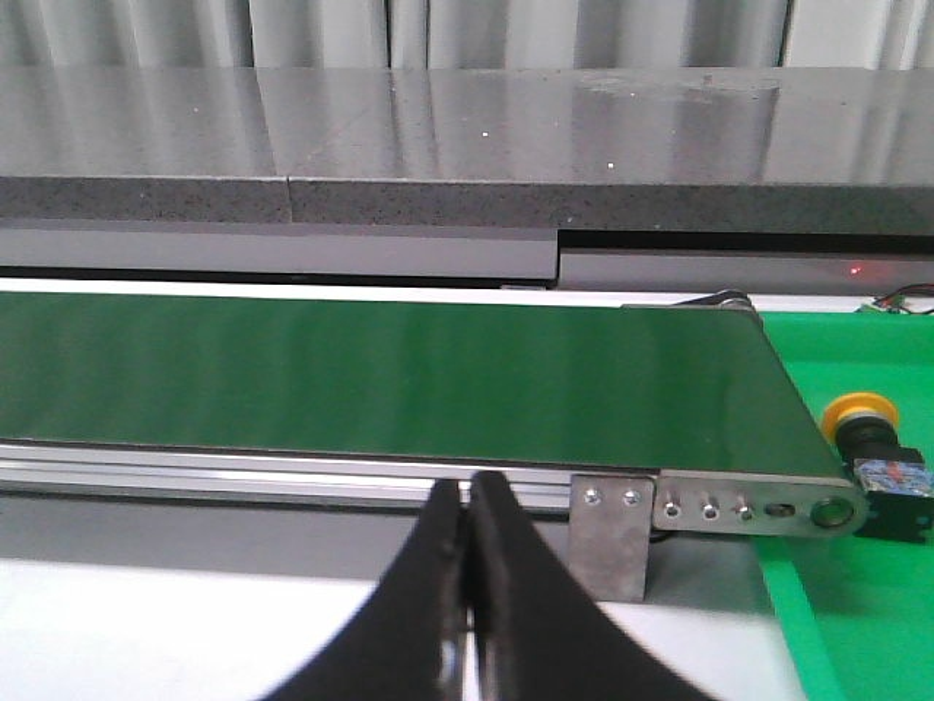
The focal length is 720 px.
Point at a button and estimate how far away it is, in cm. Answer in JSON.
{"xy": [869, 440], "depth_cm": 36.8}
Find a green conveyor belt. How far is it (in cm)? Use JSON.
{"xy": [381, 380], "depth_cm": 35.3}
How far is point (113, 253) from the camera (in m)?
0.639
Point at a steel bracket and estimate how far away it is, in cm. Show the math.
Position in the image: (612, 548)
Edge pixels: (568, 535), (648, 541)
Size in the image = √((648 − 568)² + (541 − 535)²) = 80 px
Actual size ≈ 3.3 cm
Distance from the camera = focal length × actual size / size in the image = 720 × 3.3 / 80 = 29.7 cm
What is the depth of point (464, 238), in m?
0.603
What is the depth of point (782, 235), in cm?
58.0
